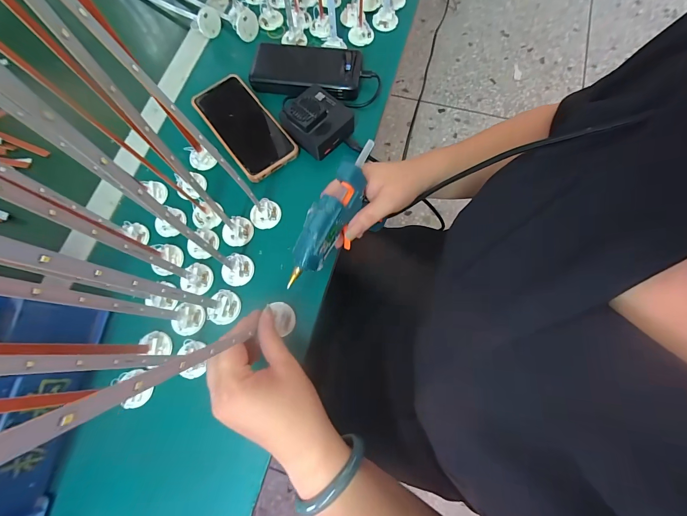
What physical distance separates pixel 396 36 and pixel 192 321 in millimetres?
507

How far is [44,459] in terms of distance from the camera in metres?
0.316

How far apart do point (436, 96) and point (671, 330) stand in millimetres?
1402

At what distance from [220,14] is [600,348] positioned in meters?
0.627

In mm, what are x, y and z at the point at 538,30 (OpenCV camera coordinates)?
(866, -1012, 1384)

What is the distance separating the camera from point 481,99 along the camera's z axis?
51.53 inches

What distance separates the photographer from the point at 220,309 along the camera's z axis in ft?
1.175

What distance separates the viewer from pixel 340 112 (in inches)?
16.11

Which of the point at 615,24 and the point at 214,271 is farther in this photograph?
the point at 615,24

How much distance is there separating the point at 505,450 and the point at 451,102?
142.5 cm

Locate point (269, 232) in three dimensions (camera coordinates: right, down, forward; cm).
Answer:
(-9.5, -3.3, 39.7)

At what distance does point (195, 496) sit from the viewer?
34.1cm

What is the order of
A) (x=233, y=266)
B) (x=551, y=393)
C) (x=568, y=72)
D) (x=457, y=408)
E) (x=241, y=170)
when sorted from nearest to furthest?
(x=551, y=393)
(x=457, y=408)
(x=233, y=266)
(x=241, y=170)
(x=568, y=72)

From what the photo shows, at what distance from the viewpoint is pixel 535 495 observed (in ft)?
0.494

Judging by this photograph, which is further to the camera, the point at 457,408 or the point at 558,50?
the point at 558,50

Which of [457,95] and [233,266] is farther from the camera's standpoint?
[457,95]

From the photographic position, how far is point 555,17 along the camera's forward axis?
1.407 meters

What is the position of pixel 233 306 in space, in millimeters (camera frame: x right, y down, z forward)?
(-129, 57, 366)

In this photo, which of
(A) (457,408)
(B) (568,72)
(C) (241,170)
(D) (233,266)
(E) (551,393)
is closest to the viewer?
(E) (551,393)

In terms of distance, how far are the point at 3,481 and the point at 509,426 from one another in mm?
432

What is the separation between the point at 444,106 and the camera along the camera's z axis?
1.310 m

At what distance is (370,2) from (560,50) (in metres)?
1.349

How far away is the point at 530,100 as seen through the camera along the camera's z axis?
1.287m
